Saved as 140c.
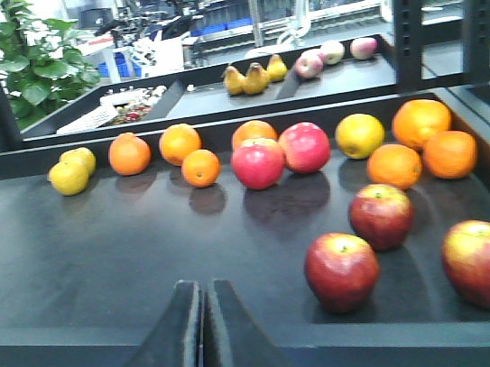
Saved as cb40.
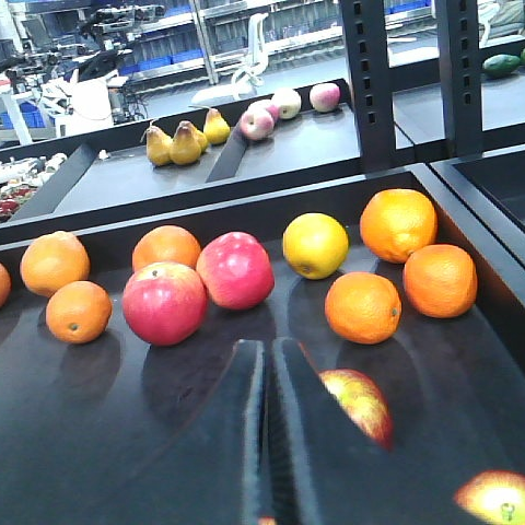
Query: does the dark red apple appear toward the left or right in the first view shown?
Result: Right
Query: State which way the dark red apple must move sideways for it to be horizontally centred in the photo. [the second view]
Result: Right
